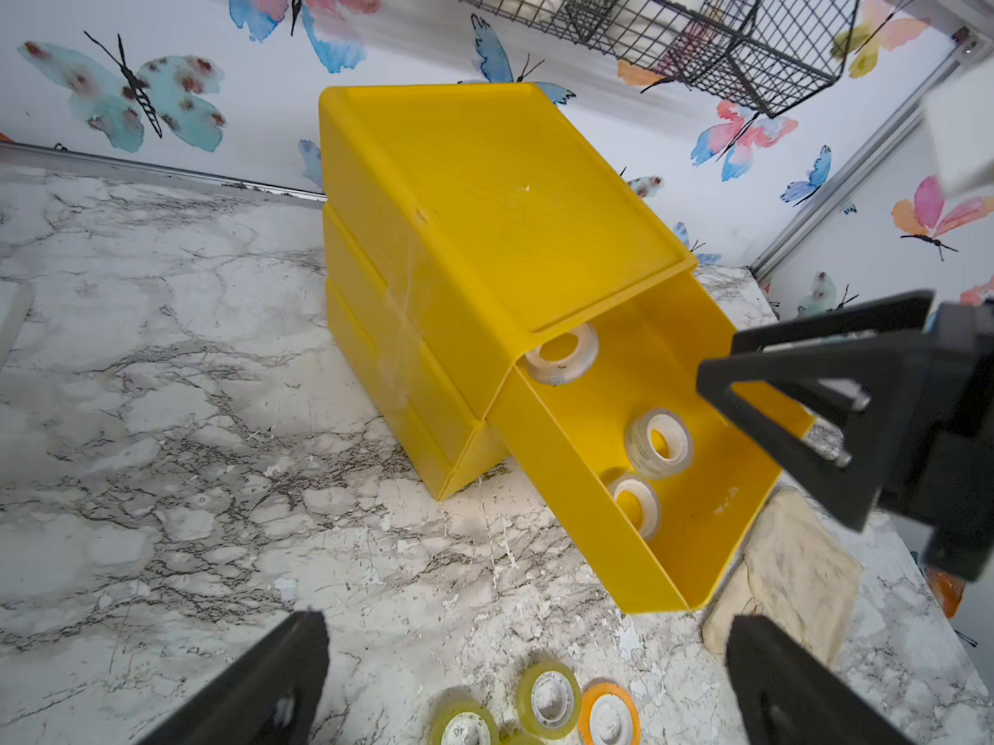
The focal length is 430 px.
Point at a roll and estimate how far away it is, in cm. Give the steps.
Location: (548, 690)
Opposite edges: (517, 699), (581, 699)
Span in pixels = 581 - 517 = 64 px
Physical span ~ 5.1 cm
Depth = focal length * physical span / span in pixels = 430 * 5.1 / 64 = 34.3 cm
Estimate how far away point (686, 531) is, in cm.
27.0
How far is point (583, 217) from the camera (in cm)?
29.7
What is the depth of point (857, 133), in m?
0.67
